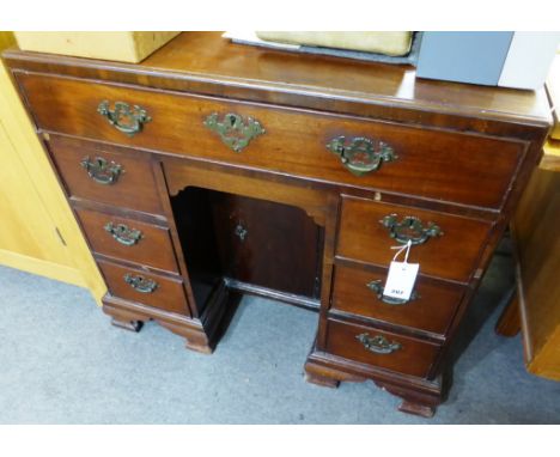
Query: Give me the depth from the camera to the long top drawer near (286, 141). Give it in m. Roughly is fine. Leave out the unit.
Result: 1.07
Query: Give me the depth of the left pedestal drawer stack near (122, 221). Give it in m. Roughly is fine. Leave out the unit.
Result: 1.35
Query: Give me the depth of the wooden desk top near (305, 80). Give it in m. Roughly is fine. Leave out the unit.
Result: 1.02
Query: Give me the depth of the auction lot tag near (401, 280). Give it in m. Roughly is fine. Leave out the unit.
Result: 1.19
